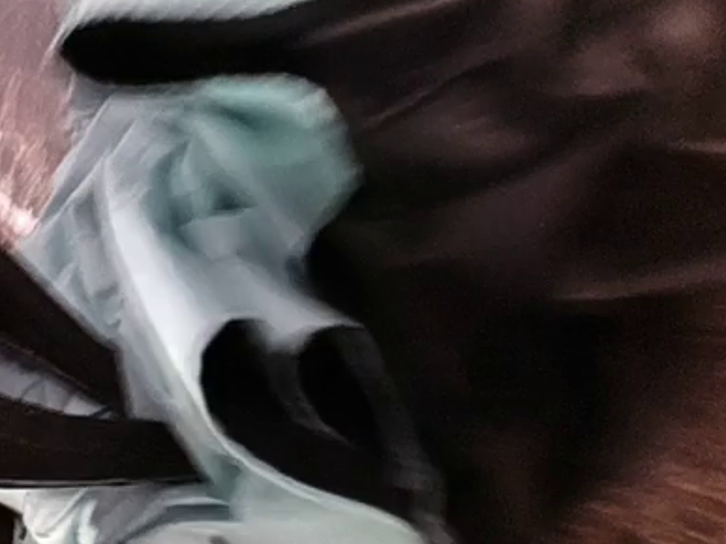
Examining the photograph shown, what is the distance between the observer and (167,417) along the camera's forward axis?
0.118 metres

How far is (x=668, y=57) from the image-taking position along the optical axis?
106 mm

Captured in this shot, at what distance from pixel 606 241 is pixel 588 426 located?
0.112 feet

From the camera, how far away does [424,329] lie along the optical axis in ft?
0.404

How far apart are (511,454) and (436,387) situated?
19 mm

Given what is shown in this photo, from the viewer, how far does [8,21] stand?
10.82 inches

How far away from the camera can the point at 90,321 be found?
5.27 inches

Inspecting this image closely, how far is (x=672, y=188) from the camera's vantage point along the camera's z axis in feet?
0.344

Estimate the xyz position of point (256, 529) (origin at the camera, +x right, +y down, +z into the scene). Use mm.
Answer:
(-18, 43, 101)

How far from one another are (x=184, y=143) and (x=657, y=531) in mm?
123

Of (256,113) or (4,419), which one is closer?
(4,419)

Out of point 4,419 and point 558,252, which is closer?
point 4,419

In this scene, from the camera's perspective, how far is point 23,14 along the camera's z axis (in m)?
0.263

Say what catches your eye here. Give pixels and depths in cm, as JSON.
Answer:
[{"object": "glossy black underside", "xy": [650, 124], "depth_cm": 10.8}]

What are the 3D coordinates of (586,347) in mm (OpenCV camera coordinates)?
(41, 14, 113)

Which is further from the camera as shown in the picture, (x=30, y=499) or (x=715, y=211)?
(x=30, y=499)

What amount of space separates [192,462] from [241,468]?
0.014 m

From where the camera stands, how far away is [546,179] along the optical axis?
0.385ft
